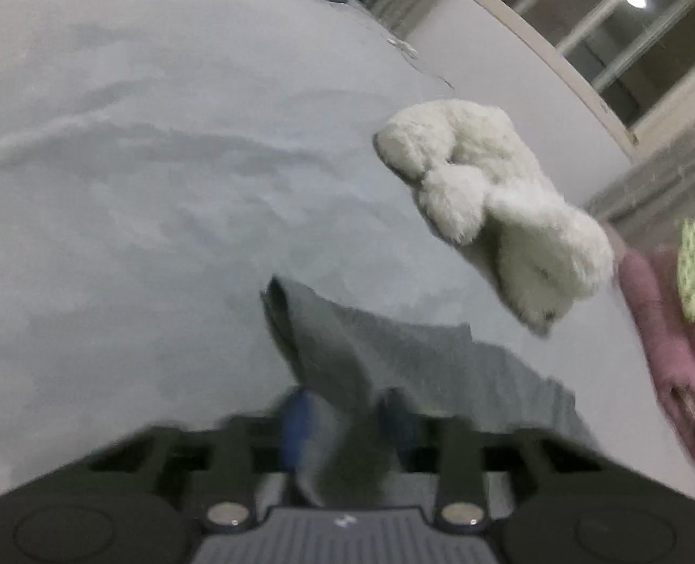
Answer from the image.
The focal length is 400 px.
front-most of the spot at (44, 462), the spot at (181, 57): The spot at (44, 462)
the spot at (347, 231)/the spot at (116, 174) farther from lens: The spot at (347, 231)
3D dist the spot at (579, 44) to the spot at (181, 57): 94.7 inches
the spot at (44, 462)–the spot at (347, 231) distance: 8.1 inches
